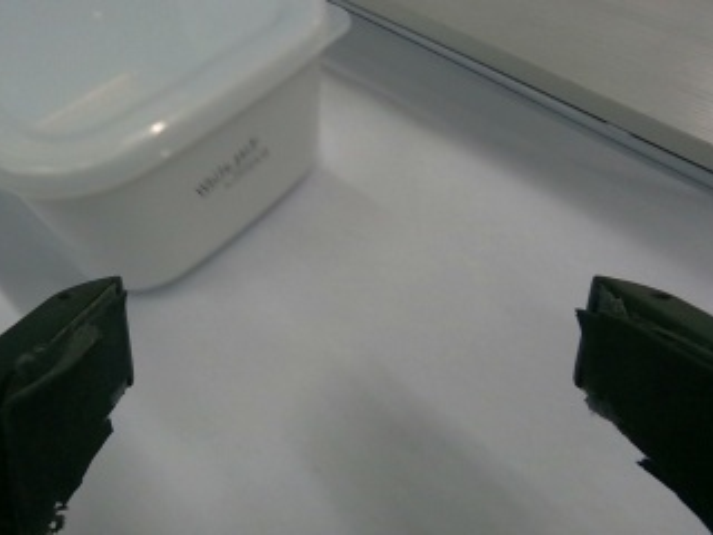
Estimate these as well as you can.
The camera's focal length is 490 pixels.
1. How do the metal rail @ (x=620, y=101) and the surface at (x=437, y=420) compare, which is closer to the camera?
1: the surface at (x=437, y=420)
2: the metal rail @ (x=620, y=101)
1
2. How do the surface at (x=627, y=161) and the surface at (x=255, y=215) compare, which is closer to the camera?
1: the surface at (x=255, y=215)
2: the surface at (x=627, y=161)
1
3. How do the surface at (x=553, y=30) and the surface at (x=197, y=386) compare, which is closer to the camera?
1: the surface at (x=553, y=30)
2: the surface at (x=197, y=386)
2
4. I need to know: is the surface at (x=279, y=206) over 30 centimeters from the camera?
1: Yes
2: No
2
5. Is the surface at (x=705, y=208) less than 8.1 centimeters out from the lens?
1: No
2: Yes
1
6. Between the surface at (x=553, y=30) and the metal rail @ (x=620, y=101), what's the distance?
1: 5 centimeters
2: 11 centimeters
1
